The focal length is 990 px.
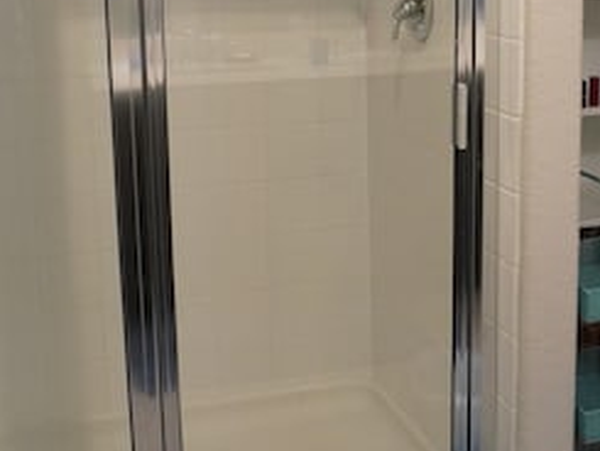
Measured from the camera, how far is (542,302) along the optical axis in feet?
6.78

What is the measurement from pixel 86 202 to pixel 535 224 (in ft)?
3.88

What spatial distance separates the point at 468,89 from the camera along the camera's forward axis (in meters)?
2.12

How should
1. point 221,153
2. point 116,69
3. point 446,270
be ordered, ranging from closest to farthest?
point 116,69
point 446,270
point 221,153

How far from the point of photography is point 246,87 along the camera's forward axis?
107 inches

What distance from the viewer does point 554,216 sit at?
202 centimetres

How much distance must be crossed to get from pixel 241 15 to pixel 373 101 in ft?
1.43

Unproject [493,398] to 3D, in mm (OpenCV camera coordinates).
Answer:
(432, 381, 2231)

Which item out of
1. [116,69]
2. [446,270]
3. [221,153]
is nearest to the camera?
[116,69]

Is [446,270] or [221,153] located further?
[221,153]

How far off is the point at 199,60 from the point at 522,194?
1077 millimetres

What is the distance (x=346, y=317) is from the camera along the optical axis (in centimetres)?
290

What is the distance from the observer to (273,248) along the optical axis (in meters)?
2.90

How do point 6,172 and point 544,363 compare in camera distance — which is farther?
point 6,172

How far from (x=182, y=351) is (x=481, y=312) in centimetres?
91

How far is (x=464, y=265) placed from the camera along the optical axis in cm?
223

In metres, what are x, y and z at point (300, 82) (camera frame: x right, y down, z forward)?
(0.00, -0.41, 2.80)

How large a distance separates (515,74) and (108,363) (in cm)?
123

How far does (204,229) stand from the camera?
2.82m

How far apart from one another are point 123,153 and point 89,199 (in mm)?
609

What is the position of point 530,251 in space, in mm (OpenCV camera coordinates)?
(476, 52, 2037)

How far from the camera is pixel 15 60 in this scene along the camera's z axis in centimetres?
252

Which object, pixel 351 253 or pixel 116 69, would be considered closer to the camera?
pixel 116 69
